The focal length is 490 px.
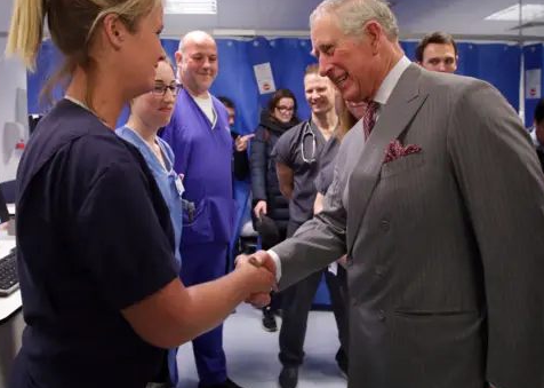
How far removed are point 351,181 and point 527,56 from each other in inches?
138

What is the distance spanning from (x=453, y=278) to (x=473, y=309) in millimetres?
84

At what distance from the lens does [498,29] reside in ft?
22.4

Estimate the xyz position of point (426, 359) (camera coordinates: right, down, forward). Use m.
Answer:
(0.33, 0.36, 1.06)

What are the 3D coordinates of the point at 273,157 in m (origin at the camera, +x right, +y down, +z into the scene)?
(0.01, -0.27, 3.53)

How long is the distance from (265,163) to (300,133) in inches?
30.8

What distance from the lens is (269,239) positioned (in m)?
3.21

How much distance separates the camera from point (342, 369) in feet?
9.39

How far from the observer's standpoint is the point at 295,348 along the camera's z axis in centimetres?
270

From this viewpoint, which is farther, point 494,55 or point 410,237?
point 494,55

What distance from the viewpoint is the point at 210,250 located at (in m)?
2.30

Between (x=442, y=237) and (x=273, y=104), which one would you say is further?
(x=273, y=104)

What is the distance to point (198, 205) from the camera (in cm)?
225

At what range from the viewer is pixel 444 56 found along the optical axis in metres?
2.40

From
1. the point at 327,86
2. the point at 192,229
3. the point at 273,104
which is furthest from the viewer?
the point at 273,104

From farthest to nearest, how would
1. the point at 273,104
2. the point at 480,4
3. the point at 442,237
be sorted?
the point at 480,4 > the point at 273,104 > the point at 442,237

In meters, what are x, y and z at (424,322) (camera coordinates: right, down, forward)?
(0.33, 0.28, 1.06)

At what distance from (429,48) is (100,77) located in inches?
78.4

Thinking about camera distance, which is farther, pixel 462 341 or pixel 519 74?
pixel 519 74

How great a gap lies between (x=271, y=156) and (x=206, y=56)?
129cm

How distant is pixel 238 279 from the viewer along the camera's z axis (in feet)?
3.45

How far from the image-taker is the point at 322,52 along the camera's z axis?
131 cm

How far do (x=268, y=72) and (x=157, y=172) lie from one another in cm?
234
